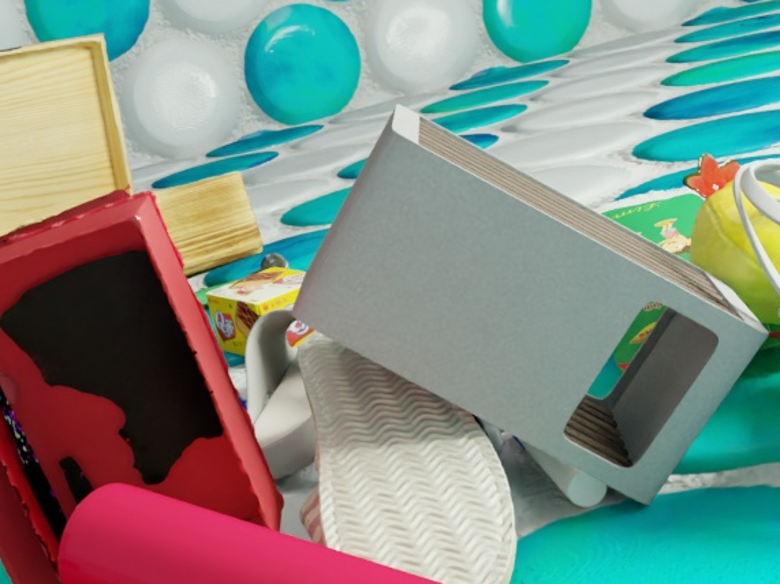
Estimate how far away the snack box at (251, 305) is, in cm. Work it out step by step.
Endpoints: (206, 310), (305, 273)
Real size ≈ 9.9 cm
Apparent size = √((305 − 206)² + (310 − 273)²) = 106 px
Focal length ≈ 1250 px
Distance from the camera = focal length × real size / apparent size = 1250 × 9.9 / 106 = 116.7 cm
